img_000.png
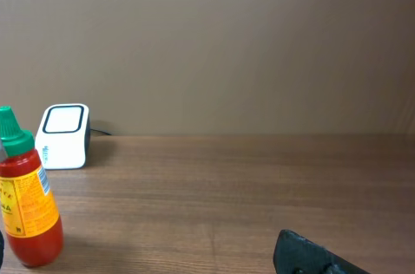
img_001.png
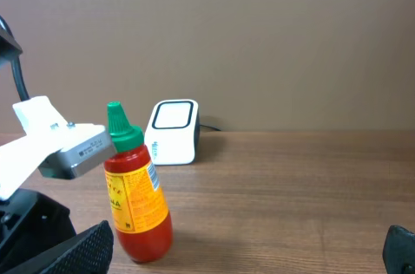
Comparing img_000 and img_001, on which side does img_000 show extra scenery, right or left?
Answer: Right
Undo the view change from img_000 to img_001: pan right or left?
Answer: Right
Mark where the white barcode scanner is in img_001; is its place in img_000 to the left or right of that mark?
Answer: Left
